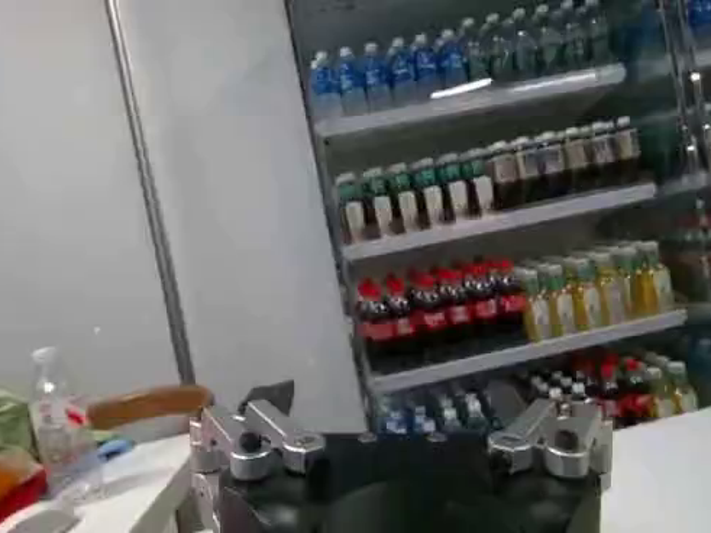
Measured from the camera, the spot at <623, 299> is 1.297 m away.
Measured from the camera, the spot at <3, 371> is 1.808 m away.
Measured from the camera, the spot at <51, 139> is 1.811 m away.
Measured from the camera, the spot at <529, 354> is 1.256 m away.
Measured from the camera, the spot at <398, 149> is 1.568 m away.
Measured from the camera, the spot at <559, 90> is 1.331 m away.
